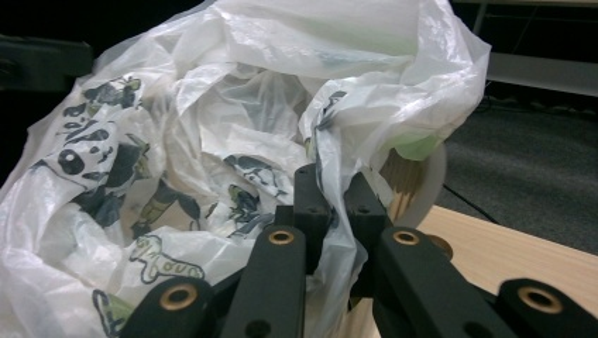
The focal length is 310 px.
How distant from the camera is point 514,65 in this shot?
5.284 ft

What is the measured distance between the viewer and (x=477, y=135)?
1.713 metres

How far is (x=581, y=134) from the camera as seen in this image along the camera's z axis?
1674 millimetres

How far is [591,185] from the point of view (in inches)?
54.14

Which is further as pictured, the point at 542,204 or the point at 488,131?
the point at 488,131

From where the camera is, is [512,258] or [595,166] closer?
[512,258]

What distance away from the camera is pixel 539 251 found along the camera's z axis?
0.404m

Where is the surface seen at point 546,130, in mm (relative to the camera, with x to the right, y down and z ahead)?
(1407, -218, 1723)

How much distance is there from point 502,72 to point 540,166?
54.7cm

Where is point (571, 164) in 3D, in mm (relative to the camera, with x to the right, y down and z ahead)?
(1341, -22, 1491)

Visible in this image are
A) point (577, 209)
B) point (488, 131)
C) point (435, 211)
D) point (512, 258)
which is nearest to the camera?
point (512, 258)

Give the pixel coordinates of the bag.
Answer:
(212, 106)

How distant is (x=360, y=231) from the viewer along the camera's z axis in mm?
76

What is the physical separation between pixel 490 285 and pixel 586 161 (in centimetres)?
164.3

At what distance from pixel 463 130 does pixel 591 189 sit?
0.623 m

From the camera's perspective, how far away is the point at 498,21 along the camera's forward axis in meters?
1.556

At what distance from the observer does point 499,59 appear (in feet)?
5.343

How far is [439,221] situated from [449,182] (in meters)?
1.105
